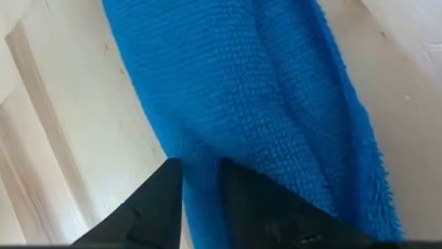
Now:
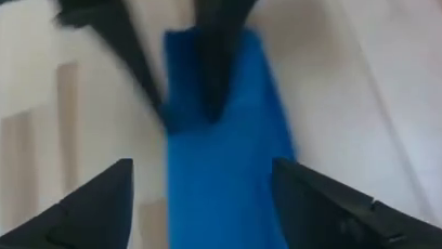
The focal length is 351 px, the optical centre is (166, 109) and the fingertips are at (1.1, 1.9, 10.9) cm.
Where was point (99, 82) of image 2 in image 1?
[51, 36]
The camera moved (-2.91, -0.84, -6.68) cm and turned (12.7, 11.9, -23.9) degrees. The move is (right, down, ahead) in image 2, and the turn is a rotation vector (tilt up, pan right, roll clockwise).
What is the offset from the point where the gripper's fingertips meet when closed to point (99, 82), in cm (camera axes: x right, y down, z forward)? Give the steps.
Same point in image 1: (51, 36)
Lens distortion: small
With the camera's turn undone = (51, 36) rotated by (-12.7, -11.9, 23.9) degrees = (-2, 53)
Disparity in x = -2 - 99 = -101 px
Pixels from centre = -2 - 166 = -168 px
Depth = (focal length · move right - pixels from centre · move ahead) / disparity = (351 · (-2.91) - (-168) · (-6.68)) / (-101) = (-1021.41 - 1122.24) / (-101) = -2143.65 / (-101) = 21.2 cm
Right of the camera = (x - centre x) · depth / focal length = (99 - 166) · 21.2 / 351 = -4.0 cm
Down from the camera = (y - centre y) · depth / focal length = (82 - 109) · 21.2 / 351 = -1.6 cm
From the fingertips = (right, down, depth) - fingertips = (-4.0, -1.6, 21.2) - (1.1, 1.9, 10.9) = (-5.1, -3.5, 10.3) cm
Would the fingertips close on that exact spot? no
